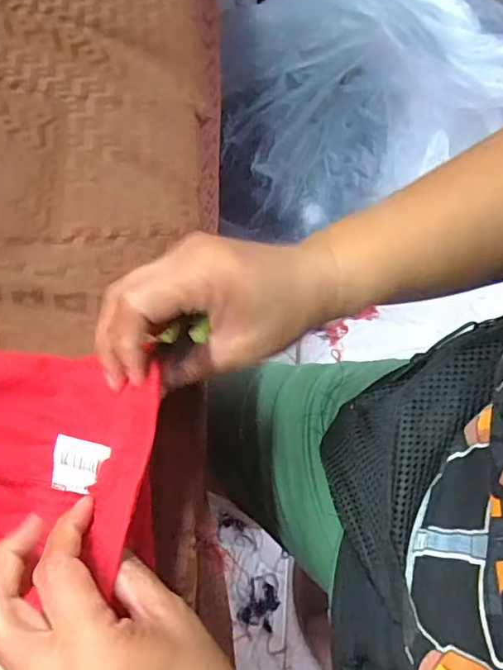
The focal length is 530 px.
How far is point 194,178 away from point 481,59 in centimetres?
62.9

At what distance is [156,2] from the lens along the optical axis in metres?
0.46

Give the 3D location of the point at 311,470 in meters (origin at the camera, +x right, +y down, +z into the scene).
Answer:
(0.049, 0.113, 0.435)

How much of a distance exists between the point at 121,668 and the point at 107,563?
46mm

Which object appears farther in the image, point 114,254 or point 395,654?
point 114,254

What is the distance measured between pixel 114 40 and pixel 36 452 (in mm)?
335

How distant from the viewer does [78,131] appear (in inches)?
15.13

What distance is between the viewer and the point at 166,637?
0.20 meters

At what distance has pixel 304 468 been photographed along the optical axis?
442 mm

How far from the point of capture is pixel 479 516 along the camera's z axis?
0.24 m

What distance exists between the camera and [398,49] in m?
0.81

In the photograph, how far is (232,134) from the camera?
0.88 meters

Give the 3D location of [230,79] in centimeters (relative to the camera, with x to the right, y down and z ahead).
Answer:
(-3.5, -39.0, 84.4)

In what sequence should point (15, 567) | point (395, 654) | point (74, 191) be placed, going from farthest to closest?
point (74, 191) > point (395, 654) > point (15, 567)

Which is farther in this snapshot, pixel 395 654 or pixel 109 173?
pixel 109 173

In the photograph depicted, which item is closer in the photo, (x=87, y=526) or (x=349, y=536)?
(x=87, y=526)

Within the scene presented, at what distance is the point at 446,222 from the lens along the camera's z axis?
302 mm

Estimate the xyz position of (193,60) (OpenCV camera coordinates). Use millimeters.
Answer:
(-50, -226, 456)

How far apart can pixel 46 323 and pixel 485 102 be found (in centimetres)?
79.9

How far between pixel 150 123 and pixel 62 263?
135 mm

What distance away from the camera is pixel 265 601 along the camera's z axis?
2.841ft

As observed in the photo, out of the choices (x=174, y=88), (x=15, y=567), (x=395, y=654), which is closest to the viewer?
(x=15, y=567)

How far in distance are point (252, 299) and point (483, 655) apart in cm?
17.7
